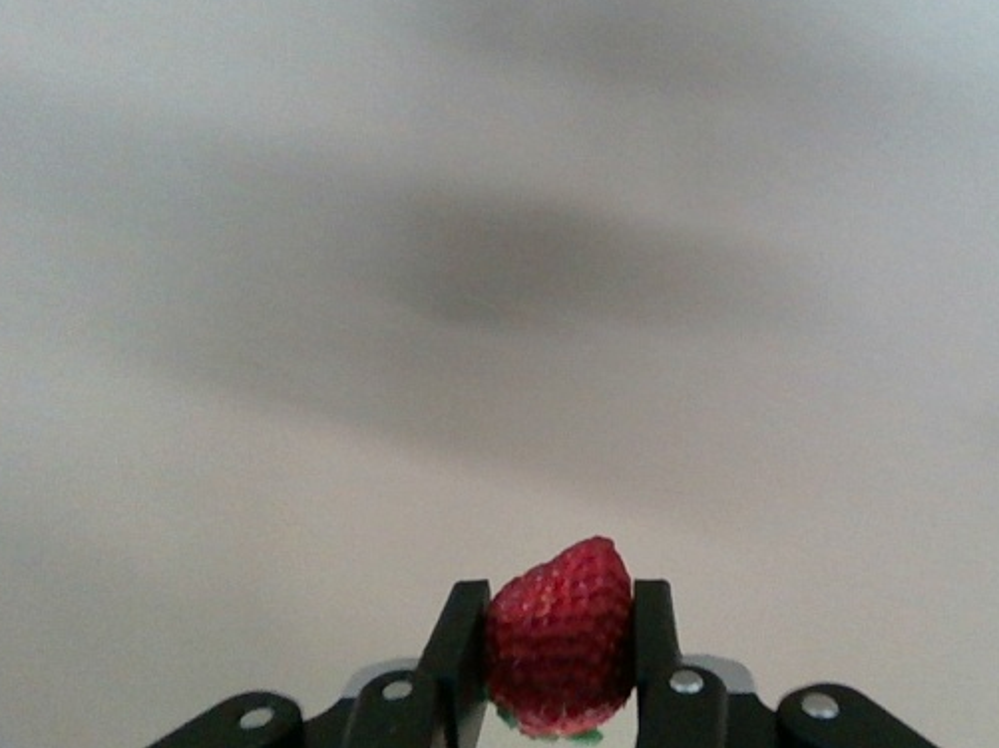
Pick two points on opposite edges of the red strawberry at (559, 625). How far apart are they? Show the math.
Physical span ≈ 3.2 cm
Opposite edges: (559, 554), (559, 735)
Span in the image = 735 - 554 = 181 px
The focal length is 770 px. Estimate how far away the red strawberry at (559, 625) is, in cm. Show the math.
Depth = focal length × physical span / span in the image = 770 × 3.2 / 181 = 13.6 cm
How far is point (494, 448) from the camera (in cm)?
37.3
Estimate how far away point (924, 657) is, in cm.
37.5
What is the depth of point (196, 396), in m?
0.40
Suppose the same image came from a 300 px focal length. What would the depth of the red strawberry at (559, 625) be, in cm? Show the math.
Depth = focal length × physical span / span in the image = 300 × 3.2 / 181 = 5.3 cm
